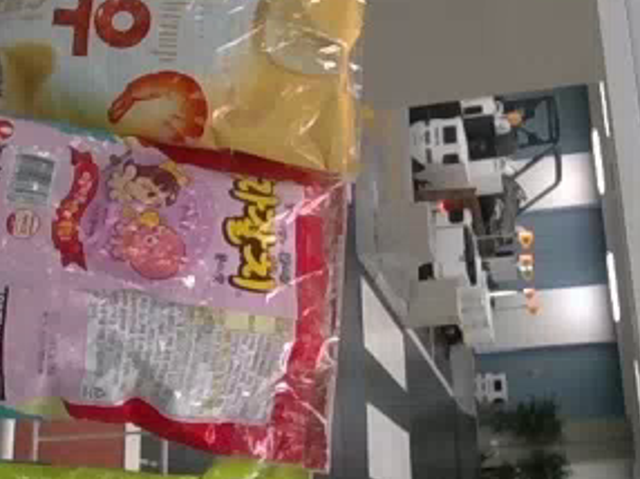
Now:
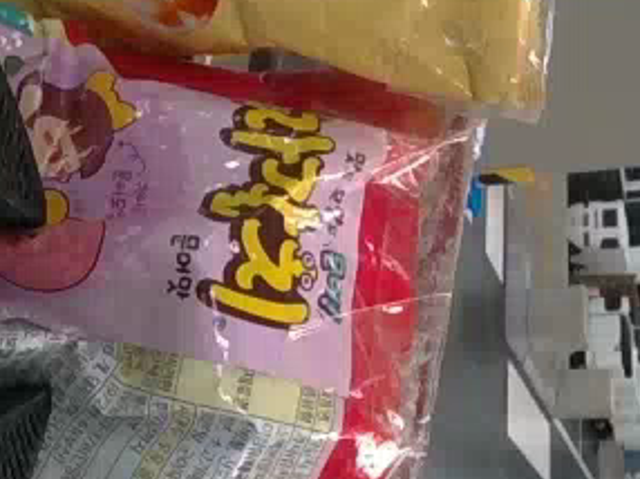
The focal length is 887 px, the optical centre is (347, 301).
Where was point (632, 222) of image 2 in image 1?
[470, 137]
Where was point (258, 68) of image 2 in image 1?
[222, 158]
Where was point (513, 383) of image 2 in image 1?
[367, 299]
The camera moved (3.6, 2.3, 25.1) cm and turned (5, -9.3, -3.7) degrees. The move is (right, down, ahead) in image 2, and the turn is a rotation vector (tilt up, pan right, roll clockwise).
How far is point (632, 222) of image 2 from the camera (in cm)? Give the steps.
Match in image 1: (470, 137)
Lens distortion: small
Corrected for the turn = (470, 137) rotated by (-5, 9.3, 3.7) degrees = (627, 225)
Parallax in x = 627 − 632 = -5 px, too small to triangulate
Estimated depth ≈ 737.4 cm
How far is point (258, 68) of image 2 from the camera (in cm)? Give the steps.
Match in image 1: (222, 158)
Lens distortion: small
Corrected for the turn = (222, 158) rotated by (-5, 9.3, 3.7) degrees = (374, 235)
Parallax in y = 235 − 68 = 167 px
Pixels from centre = 235 − 301 = -66 px
Depth = (focal length × move down − pixels from centre × move ahead) ÷ parallax = (887 × 2.3 − (-66) × 25.1) ÷ 167 = (2040.1 − (-1656.6)) ÷ 167 = 3696.7 ÷ 167 = 22.1 cm
